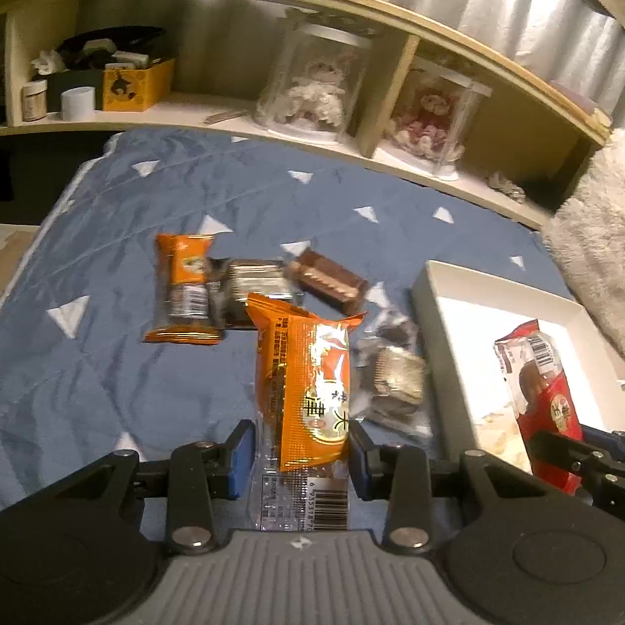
Operator: Distance of the brown bar from the lens?
Robot: Depth: 15.0 inches.
Operator: In the actual world, the brown bar at (326, 281) is how far from the blue quilt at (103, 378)?
Robot: 9.3 inches or so.
Operator: the depth at the blue quilt?
Robot: 10.1 inches from the camera.
Operator: How long would the brown bar be if I held it up to a ruler?
Robot: About 3.7 inches.
